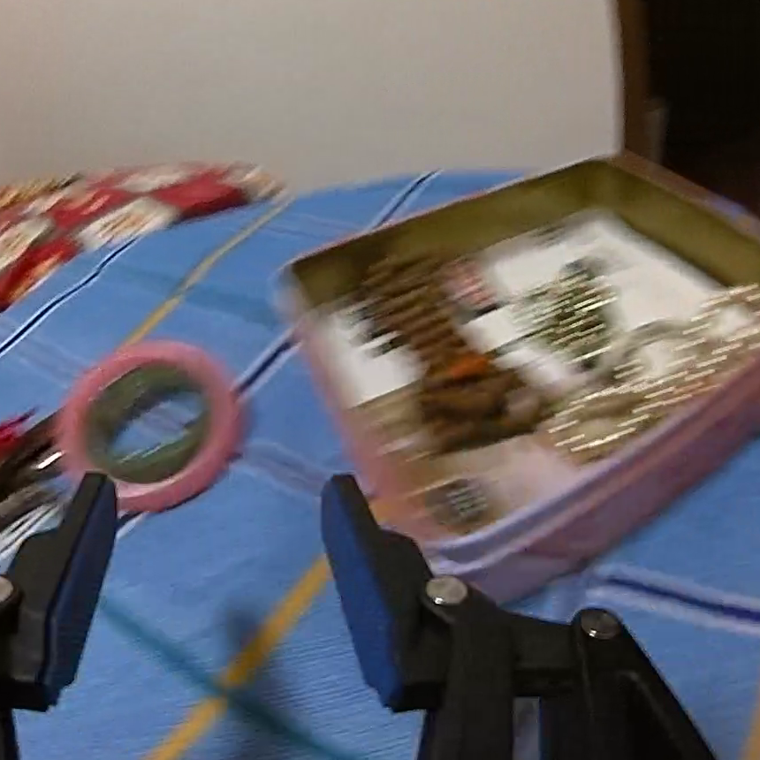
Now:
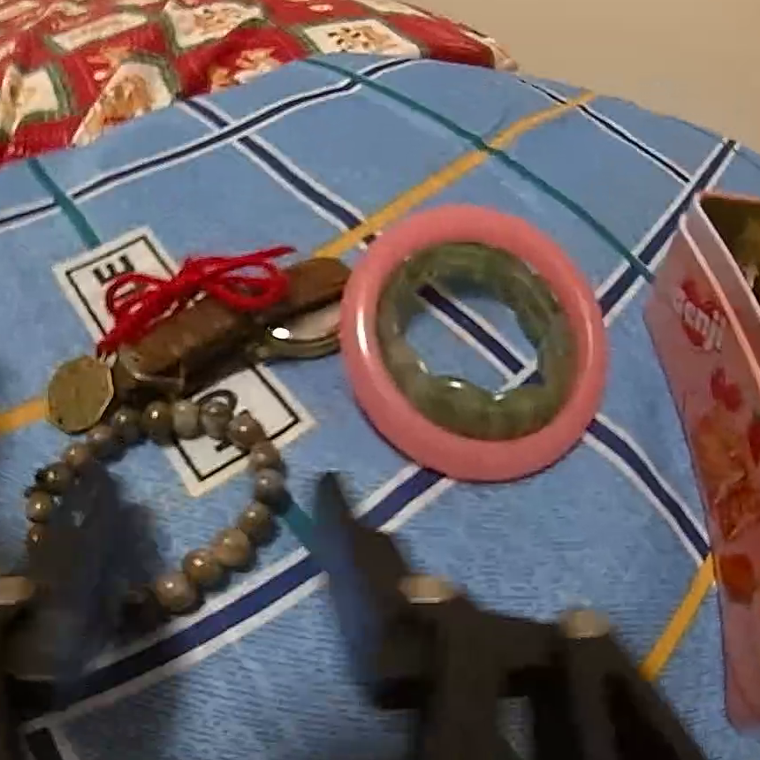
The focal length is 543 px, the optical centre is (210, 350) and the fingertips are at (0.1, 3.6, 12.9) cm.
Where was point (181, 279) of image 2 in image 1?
out of view
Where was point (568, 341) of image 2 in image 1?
[210, 405]
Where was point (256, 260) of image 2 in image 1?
[20, 419]
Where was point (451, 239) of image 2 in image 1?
[126, 371]
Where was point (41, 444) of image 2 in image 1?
out of view
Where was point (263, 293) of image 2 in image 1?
[20, 438]
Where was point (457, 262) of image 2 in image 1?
[140, 382]
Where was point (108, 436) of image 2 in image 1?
out of view
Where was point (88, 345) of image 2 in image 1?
out of view
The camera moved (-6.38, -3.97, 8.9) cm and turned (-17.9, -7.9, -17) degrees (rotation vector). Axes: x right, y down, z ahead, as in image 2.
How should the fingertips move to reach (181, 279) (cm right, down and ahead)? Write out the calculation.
Match in image 1: out of view, so can't triangulate
Estimated depth ≈ 15.3 cm
Right of the camera = (x - centre x) × depth / focal length = (181 - 210) × 15.3 / 543 = -0.8 cm
Down from the camera = (y - centre y) × depth / focal length = (279 - 350) × 15.3 / 543 = -2.0 cm
Offset = (right, down, depth) - fingertips = (-0.8, -2.0, 15.3) - (0.1, 3.6, 12.9) = (-0.9, -5.6, 2.4) cm
If I closed now, would that point be between the fingertips? no
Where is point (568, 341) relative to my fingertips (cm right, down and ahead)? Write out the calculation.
Match in image 1: (210, 405)
Lens distortion: too large to triangulate
Estimated depth ≈ 12.5 cm
Right of the camera ≈ 9.8 cm
Down from the camera ≈ -0.3 cm
Offset = (right, down, depth) - fingertips = (9.8, -0.3, 12.5) - (0.1, 3.6, 12.9) = (9.7, -3.9, -0.4) cm
If I closed now, would that point be between the fingertips? no
